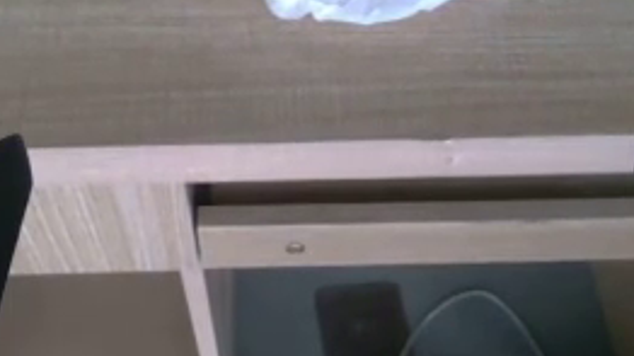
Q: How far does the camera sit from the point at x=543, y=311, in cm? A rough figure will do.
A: about 103 centimeters
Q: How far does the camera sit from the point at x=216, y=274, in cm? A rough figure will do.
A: about 58 centimeters
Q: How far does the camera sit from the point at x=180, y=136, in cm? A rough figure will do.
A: about 34 centimeters
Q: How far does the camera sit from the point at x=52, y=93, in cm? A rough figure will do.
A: about 35 centimeters
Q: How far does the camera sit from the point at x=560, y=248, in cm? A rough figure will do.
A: about 47 centimeters
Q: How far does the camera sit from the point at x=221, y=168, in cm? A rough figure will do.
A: about 35 centimeters
